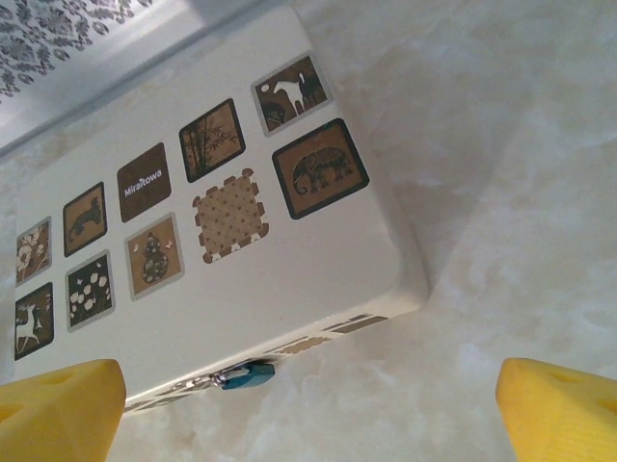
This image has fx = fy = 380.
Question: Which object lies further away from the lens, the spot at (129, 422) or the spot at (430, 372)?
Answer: The spot at (129, 422)

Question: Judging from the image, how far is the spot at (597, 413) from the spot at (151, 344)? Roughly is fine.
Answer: 18cm

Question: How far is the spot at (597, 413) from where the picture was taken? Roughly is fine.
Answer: 6cm

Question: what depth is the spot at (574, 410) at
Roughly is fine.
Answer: 7cm

